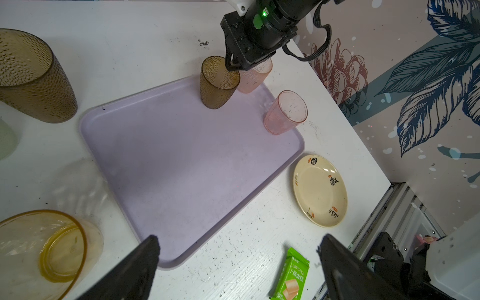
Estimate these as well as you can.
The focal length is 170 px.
Of the cream plate seen at <319, 186> and the tray seen at <187, 159>, the smaller one in real life is the cream plate.
Which way the tray seen at <187, 159> moves to reach the green snack packet, left or right in the image: right.
The side of the image the cream plate seen at <319, 186> must move toward to reach the brown dimpled translucent plastic tumbler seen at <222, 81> is the left.
Considering only the image's vertical axis, the way the tray seen at <187, 159> lies from the green snack packet is up.
